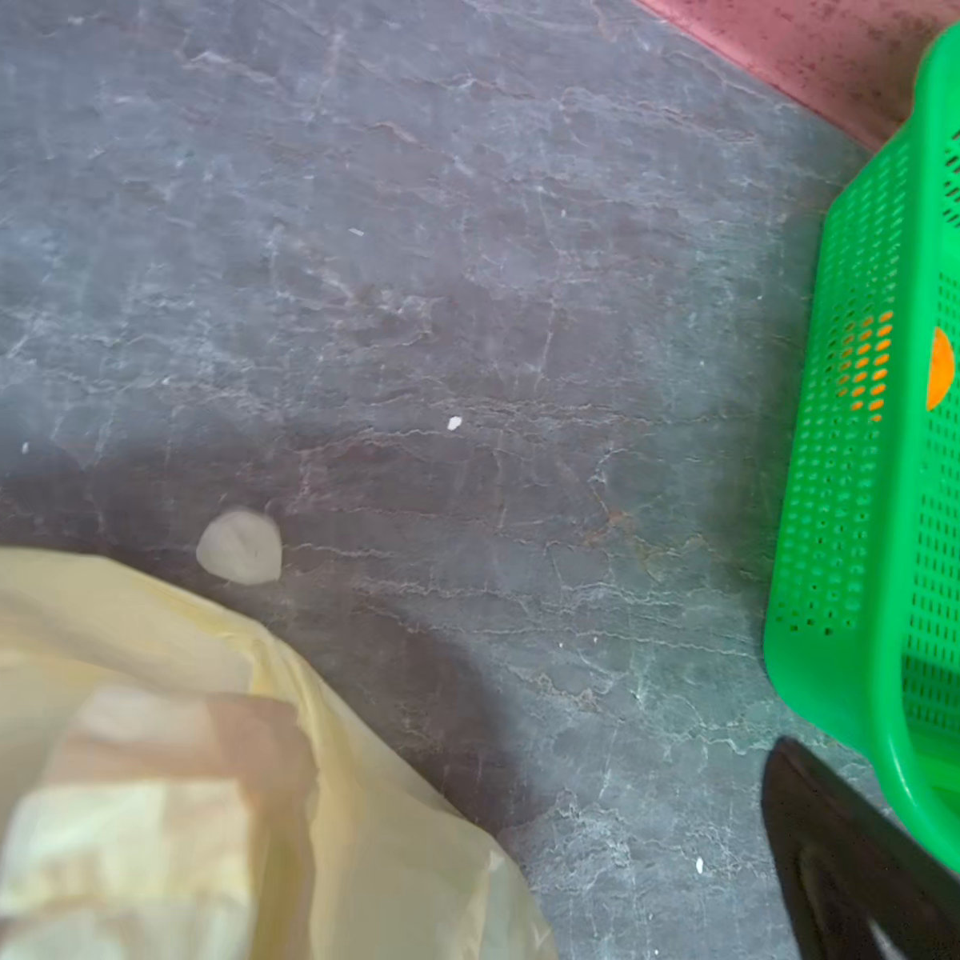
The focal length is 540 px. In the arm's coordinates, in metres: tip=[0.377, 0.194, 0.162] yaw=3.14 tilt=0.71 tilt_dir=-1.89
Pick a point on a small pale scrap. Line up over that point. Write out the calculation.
Small pale scrap: at (239, 551)
Where the gripper would land: (401, 662)
Offset right in the image ≈ -0.068 m
Offset up in the image ≈ 0.045 m
Image right, in the arm's axes = (cos(yaw), sin(yaw)) = (cos(3.14), sin(3.14)) = (-1.000, 0.002)
Image up, in the arm's axes = (-sin(yaw), cos(yaw)) = (-0.002, -1.000)
Move = offset right · image right + offset up · image up = -0.068 · (-1.000, 0.002) + 0.045 · (-0.002, -1.000) = (0.068, -0.045) m
Goal = tip + move = (0.377, 0.194) + (0.068, -0.045) = (0.445, 0.149) m
Length of the move = √(0.068² + (-0.045)²) = 0.082 m
Lined up before the move (within 0.02 m)? 0.082 ≥ 0.02, so no
